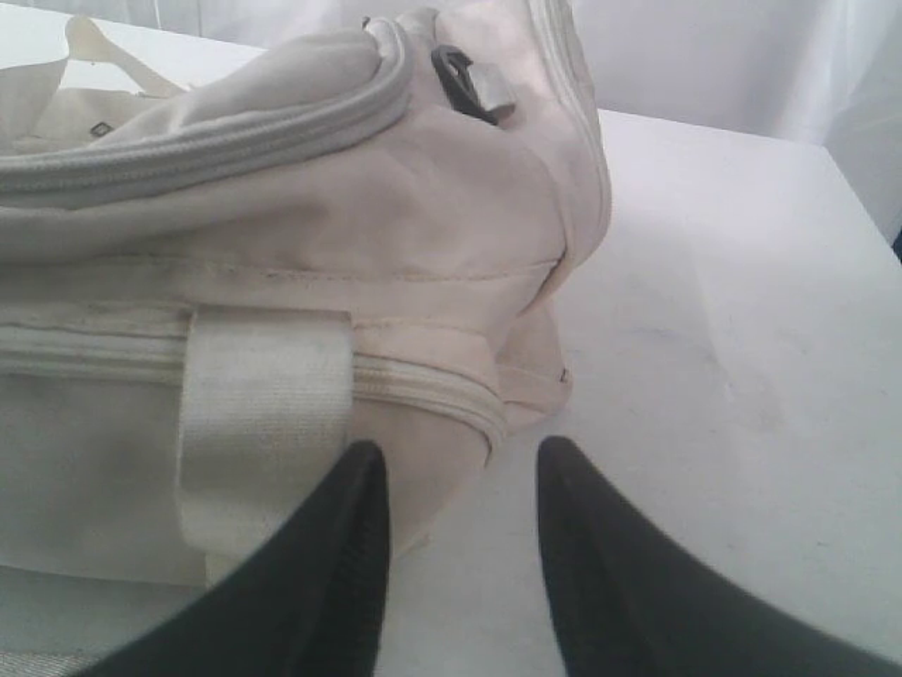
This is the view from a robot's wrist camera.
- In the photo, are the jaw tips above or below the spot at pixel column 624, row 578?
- Above.
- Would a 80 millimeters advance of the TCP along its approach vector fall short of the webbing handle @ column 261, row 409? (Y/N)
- N.
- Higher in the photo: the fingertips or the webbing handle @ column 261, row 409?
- The webbing handle @ column 261, row 409.
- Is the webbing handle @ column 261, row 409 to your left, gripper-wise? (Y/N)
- Y.
